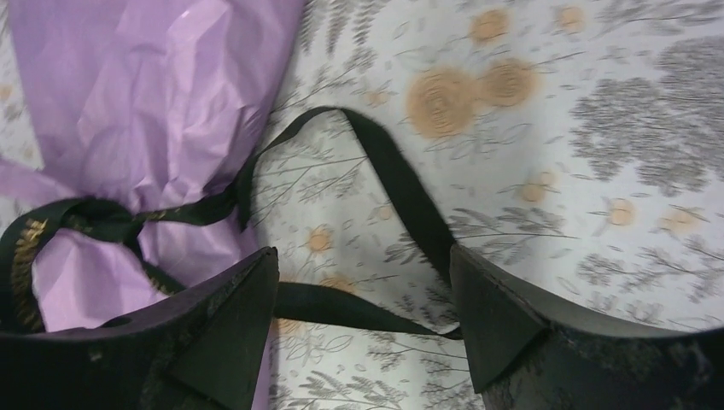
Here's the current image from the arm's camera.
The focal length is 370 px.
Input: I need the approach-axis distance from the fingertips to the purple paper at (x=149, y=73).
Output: Around 13.8 cm to go.
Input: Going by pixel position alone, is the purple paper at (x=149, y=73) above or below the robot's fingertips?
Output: The purple paper at (x=149, y=73) appears above the robot's fingertips in the image.
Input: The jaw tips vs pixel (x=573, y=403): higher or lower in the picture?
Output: The jaw tips are higher in the picture.
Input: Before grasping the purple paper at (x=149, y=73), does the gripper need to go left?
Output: Yes.
